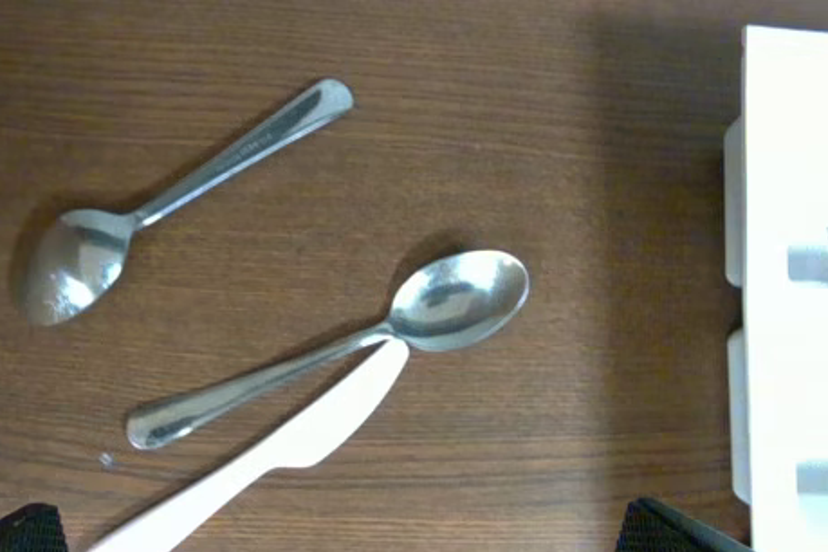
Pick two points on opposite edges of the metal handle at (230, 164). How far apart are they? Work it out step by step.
True span: about 12.3 cm
Edge pixels: (137, 227), (347, 87)
Span in the image = sqrt((347 - 137)^2 + (227 - 87)^2) = 252 px
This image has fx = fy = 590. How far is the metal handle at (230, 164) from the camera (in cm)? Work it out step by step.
Distance from the camera = focal length * true span / span in the image = 590 * 12.3 / 252 = 28.8 cm
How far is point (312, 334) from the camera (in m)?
0.276
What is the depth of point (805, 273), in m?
0.290
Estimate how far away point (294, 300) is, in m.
0.277
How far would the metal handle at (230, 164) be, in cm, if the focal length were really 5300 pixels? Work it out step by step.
Distance from the camera = focal length * true span / span in the image = 5300 * 12.3 / 252 = 258.7 cm
